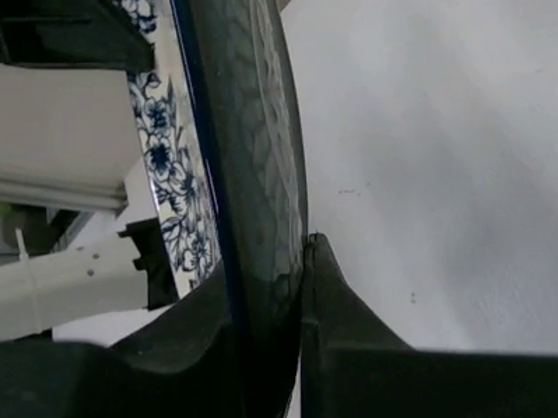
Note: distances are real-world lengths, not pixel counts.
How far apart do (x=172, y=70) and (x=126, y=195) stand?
669 millimetres

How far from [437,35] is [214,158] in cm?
44.4

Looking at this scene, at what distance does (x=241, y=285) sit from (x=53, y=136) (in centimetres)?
75.7

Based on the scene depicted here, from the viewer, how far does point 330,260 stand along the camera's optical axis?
4.58 inches

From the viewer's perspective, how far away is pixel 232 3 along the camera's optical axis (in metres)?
0.089

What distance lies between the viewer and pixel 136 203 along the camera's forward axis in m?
0.854

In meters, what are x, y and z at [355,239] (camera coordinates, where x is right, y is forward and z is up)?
(0.074, 0.525, -0.029)

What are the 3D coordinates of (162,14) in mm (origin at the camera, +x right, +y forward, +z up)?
(-51, 237, 85)

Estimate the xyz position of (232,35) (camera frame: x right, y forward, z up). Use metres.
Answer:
(-0.007, 0.088, 0.028)

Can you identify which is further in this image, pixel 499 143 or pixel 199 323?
pixel 499 143

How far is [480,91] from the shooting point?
438mm

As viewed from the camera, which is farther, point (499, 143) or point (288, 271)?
point (499, 143)

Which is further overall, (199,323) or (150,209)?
(150,209)

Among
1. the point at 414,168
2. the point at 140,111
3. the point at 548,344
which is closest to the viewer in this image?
the point at 140,111

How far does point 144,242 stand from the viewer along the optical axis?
52.8 cm

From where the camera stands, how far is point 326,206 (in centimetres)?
56.0

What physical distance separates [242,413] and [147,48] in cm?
19.2

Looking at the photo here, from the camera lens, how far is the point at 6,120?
0.722 meters

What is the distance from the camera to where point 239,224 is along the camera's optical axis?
8.8 centimetres

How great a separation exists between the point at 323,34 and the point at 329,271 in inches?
20.55

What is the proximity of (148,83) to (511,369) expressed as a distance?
0.249 m

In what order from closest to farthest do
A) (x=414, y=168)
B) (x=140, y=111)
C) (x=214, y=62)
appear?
(x=214, y=62) → (x=140, y=111) → (x=414, y=168)

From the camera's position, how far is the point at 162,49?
9.69 inches
